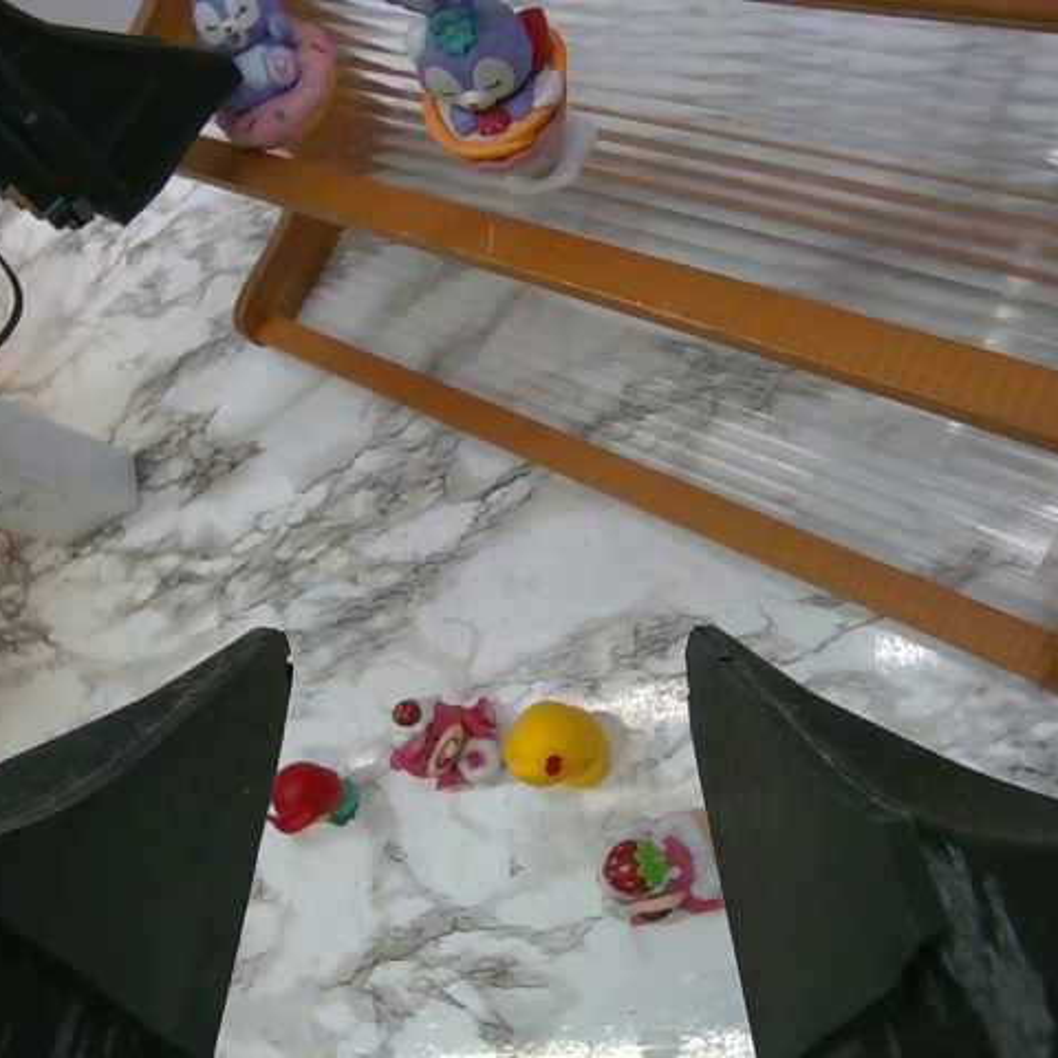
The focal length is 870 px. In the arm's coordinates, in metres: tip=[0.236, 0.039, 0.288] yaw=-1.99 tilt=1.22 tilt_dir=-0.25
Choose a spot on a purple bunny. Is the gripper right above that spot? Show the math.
Purple bunny: at (481, 54)
Going straight down, the gripper lands at: (757, 745)
Gap right in the image ≈ -0.026 m
Gap up in the image ≈ 0.192 m
Image right, in the arm's axes = (cos(yaw), sin(yaw)) = (cos(-1.99), sin(-1.99)) = (-0.407, -0.913)
Image up, in the arm's axes = (-sin(yaw), cos(yaw)) = (0.913, -0.407)
Move = gap right × image right + gap up × image up = -0.026 × (-0.407, -0.913) + 0.192 × (0.913, -0.407) = (0.186, -0.054) m
New position = tip + move = (0.236, 0.039) + (0.186, -0.054) = (0.422, -0.015) m
Length of the move = √(0.186² + (-0.054)²) = 0.194 m
Lined up (within 0.02 m)? 0.194 ≥ 0.02, so no
